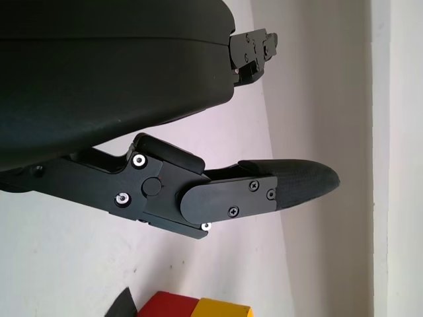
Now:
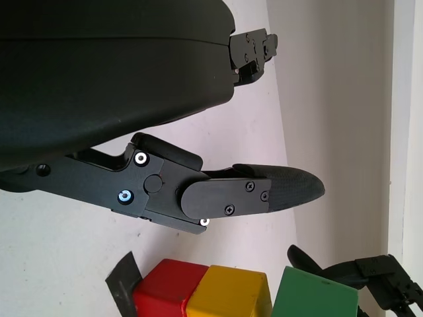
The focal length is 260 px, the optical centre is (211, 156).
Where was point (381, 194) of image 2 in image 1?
[365, 218]
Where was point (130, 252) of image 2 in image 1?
[127, 288]
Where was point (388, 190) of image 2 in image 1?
[372, 214]
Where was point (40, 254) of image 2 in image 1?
[46, 298]
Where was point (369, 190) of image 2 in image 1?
[354, 214]
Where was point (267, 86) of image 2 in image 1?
[256, 116]
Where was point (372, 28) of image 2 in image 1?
[351, 66]
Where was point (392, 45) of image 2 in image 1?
[370, 82]
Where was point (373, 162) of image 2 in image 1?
[357, 188]
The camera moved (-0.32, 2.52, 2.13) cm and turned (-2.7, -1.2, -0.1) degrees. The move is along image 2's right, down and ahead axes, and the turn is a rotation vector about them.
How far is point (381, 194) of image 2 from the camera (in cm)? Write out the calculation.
In image 1: (365, 218)
Lens distortion: small
Without the rotation = (365, 218) rotated by (2.7, 1.2, 0.1) degrees = (371, 206)
Disparity in y = 206 - 194 = 12 px
Pixels from centre = 206 - 156 = 50 px
Depth = (focal length * move down - pixels from centre * move ahead) / disparity = (260 * 2.52 - 50 * 2.13) / 12 = (655.2 - 106.5) / 12 = 548.7 / 12 = 45.7 cm
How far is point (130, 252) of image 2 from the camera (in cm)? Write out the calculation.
In image 1: (127, 288)
Lens distortion: small
Without the rotation = (127, 288) rotated by (2.7, 1.2, 0.1) degrees = (135, 272)
Disparity in y = 272 - 252 = 20 px
Pixels from centre = 272 - 156 = 116 px
Depth = (focal length * move down - pixels from centre * move ahead) / disparity = (260 * 2.52 - 116 * 2.13) / 20 = (655.2 - 247.08) / 20 = 408.12 / 20 = 20.4 cm
